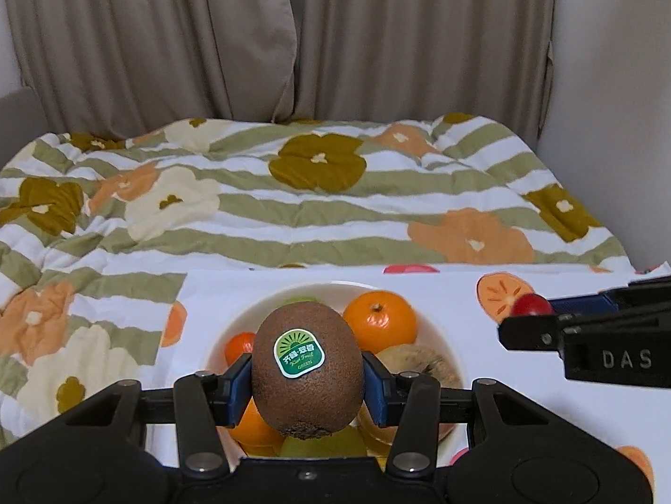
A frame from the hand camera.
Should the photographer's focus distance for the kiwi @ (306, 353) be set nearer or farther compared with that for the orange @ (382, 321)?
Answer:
Nearer
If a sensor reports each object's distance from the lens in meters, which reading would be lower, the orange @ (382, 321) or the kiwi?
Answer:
The kiwi
